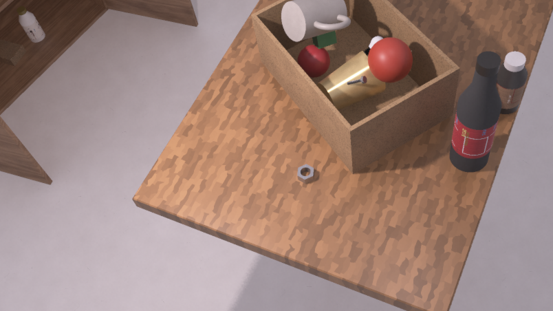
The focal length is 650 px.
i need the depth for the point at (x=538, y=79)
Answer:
1.954 meters.
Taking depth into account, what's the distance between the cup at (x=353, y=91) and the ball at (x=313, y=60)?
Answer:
Around 0.101 meters.
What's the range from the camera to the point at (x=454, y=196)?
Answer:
The camera is 1.010 meters from the point at (x=454, y=196).
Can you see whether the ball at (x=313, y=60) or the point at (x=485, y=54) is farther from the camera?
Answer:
That's the ball at (x=313, y=60).
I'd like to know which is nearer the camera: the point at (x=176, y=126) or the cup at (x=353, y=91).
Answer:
The nearer one is the cup at (x=353, y=91).
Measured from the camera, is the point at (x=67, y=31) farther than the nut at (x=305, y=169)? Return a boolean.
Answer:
true
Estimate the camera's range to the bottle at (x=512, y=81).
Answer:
About 1.015 meters from the camera.
